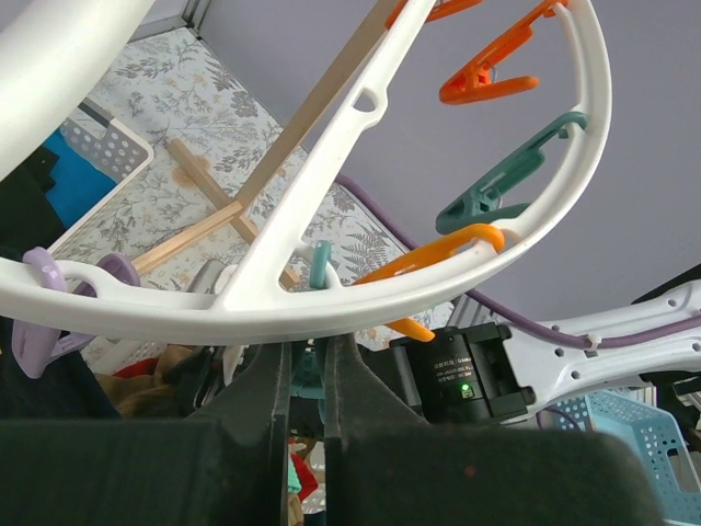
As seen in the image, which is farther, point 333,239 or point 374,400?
point 333,239

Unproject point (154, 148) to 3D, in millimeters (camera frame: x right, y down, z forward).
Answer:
(-282, -165, 659)

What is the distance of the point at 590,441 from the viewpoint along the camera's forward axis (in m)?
0.034

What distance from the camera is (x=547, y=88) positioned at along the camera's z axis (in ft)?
2.273

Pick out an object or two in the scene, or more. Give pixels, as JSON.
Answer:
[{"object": "teal clip", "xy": [305, 381]}, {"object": "hanger", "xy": [378, 298]}]

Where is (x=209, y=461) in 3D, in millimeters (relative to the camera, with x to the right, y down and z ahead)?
(-10, 15, 34)

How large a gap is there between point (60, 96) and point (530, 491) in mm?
138

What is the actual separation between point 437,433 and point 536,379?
0.325 m

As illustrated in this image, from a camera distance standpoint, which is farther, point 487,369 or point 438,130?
point 438,130

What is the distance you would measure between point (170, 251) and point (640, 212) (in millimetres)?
681

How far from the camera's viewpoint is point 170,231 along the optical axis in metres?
0.611

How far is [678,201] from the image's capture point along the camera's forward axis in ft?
2.295

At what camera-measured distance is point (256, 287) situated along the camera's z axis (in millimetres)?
112

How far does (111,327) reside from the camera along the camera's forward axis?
0.325 ft

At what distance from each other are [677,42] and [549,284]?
0.407 meters

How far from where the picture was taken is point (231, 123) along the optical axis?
0.774 meters

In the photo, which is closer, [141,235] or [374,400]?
[374,400]

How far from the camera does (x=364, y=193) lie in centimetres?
89.7
